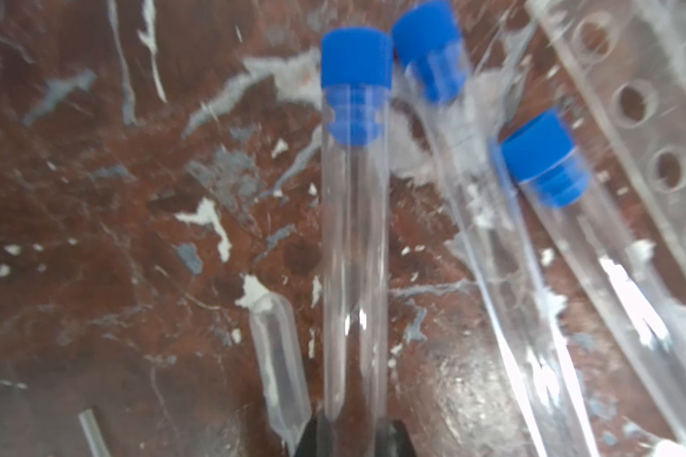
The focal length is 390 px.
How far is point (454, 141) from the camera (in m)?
0.10
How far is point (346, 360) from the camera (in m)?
0.10
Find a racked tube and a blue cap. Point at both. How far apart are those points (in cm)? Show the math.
Racked tube: pixel (479, 189), depth ≈ 10.6 cm
Blue cap: pixel (543, 161), depth ≈ 9.5 cm
Offset in the image plane ≈ 1.4 cm
Depth offset = 10.6 - 9.5 = 1.1 cm
Total distance = √(offset in the image plane² + depth offset²) = √(1.4² + 1.1²) = 1.8 cm
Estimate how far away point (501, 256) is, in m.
0.11
